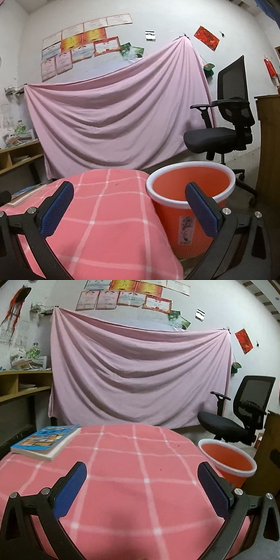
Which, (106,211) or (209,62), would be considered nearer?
(106,211)

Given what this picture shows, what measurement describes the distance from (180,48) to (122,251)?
1576 millimetres

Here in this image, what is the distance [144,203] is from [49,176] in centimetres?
119.0

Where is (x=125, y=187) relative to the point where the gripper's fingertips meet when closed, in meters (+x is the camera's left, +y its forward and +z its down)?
(0.026, 0.218, 0.090)

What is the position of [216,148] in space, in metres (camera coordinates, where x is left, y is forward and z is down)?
(-0.423, 0.646, 0.046)

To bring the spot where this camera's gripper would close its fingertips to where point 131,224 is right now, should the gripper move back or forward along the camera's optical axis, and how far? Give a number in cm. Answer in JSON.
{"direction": "forward", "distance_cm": 7.1}

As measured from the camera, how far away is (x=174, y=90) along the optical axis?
1.154m

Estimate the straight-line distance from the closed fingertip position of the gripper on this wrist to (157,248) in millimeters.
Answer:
144

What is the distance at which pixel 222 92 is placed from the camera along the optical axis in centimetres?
89.8

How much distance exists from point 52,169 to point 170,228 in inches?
46.81

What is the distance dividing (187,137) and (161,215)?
69.4cm

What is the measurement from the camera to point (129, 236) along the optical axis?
0.168 m

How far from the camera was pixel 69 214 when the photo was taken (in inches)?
9.03

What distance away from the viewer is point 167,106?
116.6cm

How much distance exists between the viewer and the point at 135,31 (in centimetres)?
109.2

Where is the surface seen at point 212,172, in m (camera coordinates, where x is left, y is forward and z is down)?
(-0.267, 0.423, 0.115)

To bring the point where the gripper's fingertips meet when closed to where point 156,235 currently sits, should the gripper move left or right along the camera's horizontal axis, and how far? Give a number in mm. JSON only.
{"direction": "right", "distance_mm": 45}

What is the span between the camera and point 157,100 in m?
1.169

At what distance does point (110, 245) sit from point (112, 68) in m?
1.311

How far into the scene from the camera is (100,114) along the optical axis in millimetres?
1118

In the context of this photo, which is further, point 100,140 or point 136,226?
point 100,140

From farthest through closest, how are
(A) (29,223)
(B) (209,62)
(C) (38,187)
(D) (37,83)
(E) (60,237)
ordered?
(B) (209,62) → (D) (37,83) → (C) (38,187) → (E) (60,237) → (A) (29,223)

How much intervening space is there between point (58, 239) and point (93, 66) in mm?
1348

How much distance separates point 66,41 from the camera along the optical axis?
1.021 meters

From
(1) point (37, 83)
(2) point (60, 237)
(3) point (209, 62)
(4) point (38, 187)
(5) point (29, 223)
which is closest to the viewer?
(5) point (29, 223)

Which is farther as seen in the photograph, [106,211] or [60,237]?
[106,211]

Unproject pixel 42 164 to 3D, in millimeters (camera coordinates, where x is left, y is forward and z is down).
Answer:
(1063, 1145, 260)
